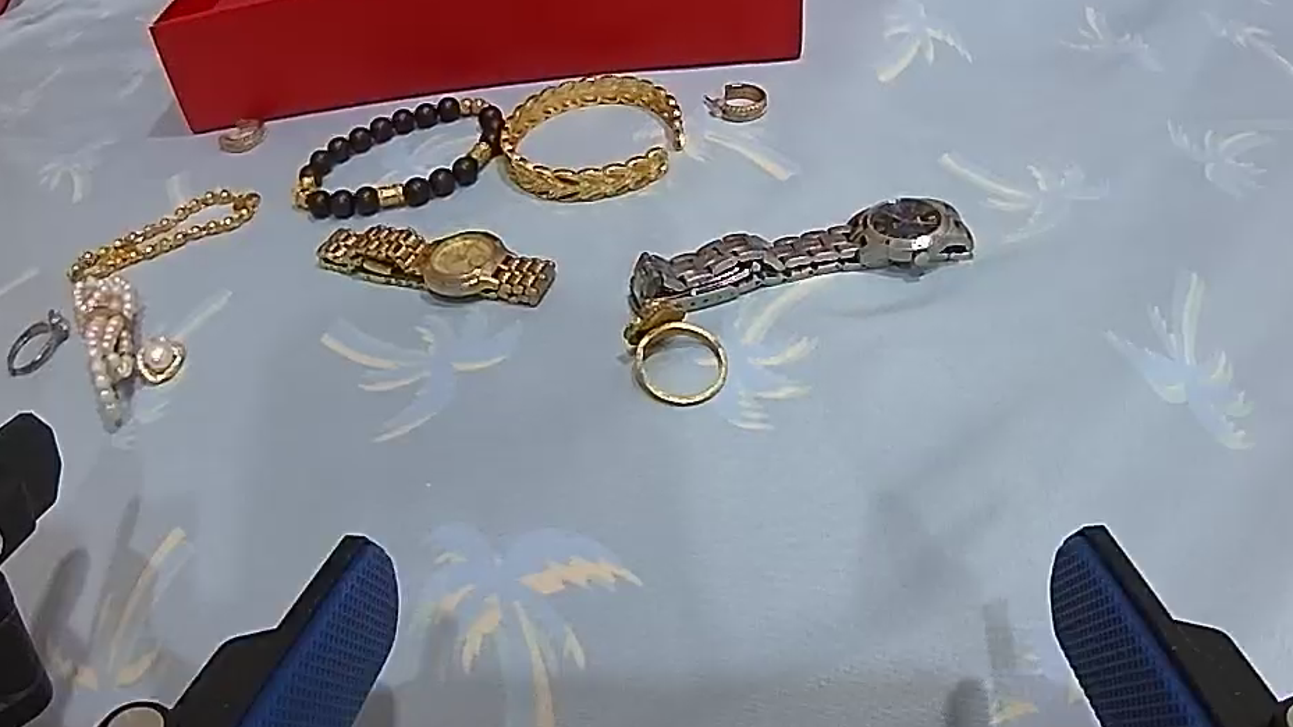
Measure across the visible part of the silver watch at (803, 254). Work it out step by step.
Physical size ≈ 8.5 cm
Edges: (630, 287), (965, 224)
Size in pixels = sqrt((965 - 630)^2 + (287 - 224)^2) = 341 px
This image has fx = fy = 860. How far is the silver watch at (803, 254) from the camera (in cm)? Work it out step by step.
Depth = focal length * physical size / size in pixels = 860 * 8.5 / 341 = 21.4 cm
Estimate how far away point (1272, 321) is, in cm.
19.5
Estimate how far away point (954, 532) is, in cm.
15.6
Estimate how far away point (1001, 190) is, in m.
0.24
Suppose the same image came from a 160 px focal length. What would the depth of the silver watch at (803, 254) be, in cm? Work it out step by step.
Depth = focal length * physical size / size in pixels = 160 * 8.5 / 341 = 4.0 cm
